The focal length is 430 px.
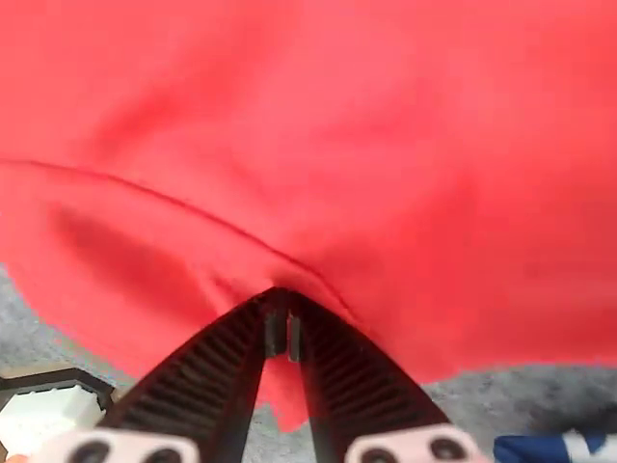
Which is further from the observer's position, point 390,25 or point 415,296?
point 415,296

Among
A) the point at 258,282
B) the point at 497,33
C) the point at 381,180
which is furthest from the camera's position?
the point at 258,282

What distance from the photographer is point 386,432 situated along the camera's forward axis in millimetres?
81

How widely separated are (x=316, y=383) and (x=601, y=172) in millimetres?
79

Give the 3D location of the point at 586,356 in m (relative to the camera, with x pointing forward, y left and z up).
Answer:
(0.126, -0.078, -0.036)

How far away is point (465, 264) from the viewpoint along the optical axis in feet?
0.369

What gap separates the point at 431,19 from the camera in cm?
8.7

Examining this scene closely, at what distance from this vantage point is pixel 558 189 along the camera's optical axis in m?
0.101

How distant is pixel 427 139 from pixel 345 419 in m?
0.065

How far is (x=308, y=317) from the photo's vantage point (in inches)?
4.69

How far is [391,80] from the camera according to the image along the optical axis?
9.8 cm

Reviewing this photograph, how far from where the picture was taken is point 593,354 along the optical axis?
126 millimetres

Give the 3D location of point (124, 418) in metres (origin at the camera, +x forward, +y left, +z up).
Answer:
(0.082, 0.036, -0.035)

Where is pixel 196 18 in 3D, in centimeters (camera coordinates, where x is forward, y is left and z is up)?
(9.5, 2.6, 4.6)

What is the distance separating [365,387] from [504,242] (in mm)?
49

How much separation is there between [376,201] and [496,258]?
33mm

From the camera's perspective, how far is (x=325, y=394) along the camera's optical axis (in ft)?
0.300

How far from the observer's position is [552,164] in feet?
0.325

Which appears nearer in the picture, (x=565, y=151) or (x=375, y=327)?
(x=565, y=151)

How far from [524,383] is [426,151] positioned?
8.8 cm

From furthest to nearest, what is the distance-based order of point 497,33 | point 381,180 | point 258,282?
point 258,282 > point 381,180 > point 497,33

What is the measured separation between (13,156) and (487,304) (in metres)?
0.140
